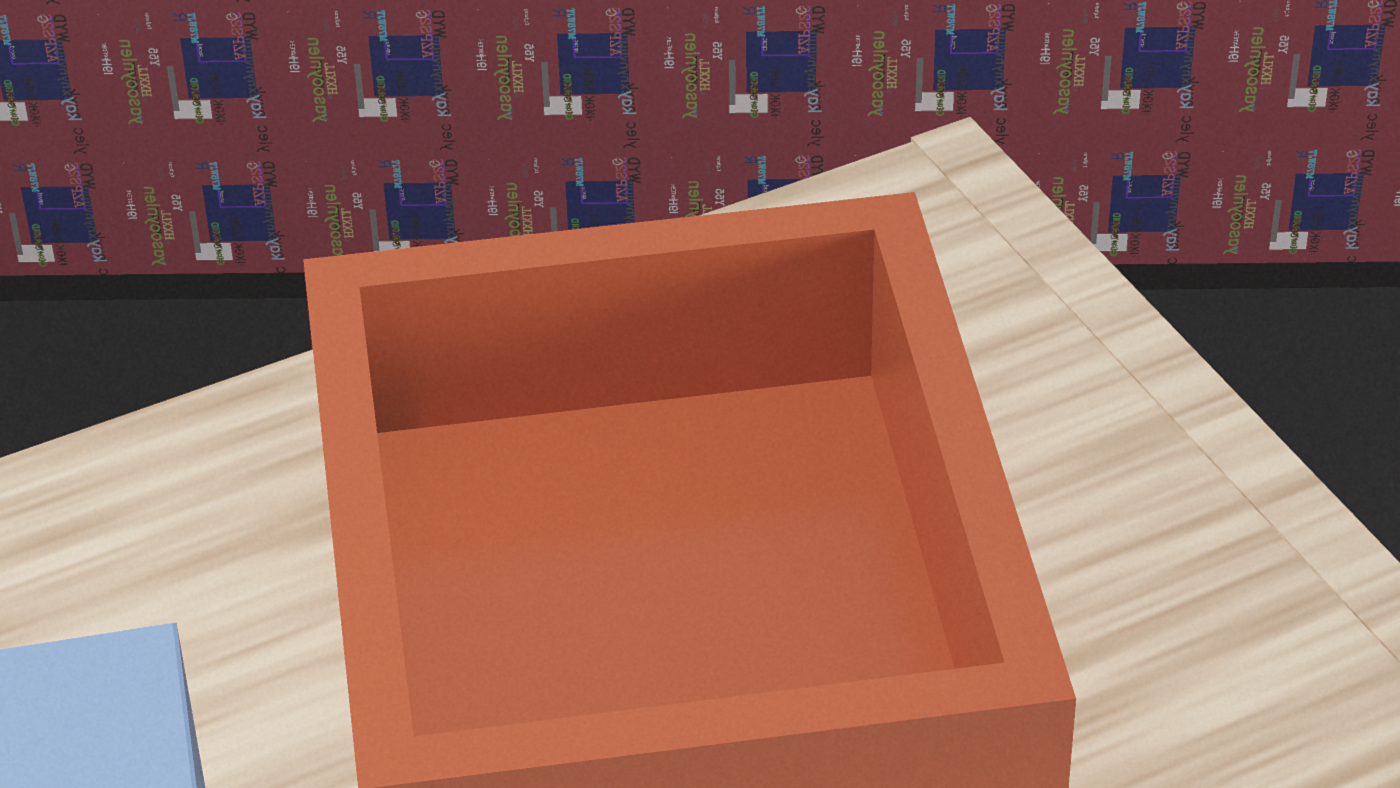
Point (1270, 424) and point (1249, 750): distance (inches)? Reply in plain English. Straight-line distance, point (1270, 424) to point (1249, 750): 31.9 inches.
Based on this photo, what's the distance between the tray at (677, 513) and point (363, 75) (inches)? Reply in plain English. Between the tray at (677, 513) and point (363, 75), the distance is 23.4 inches.
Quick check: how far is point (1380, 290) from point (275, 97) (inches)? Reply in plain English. The vector from point (1380, 290) to point (275, 97) has a length of 18.0 inches.
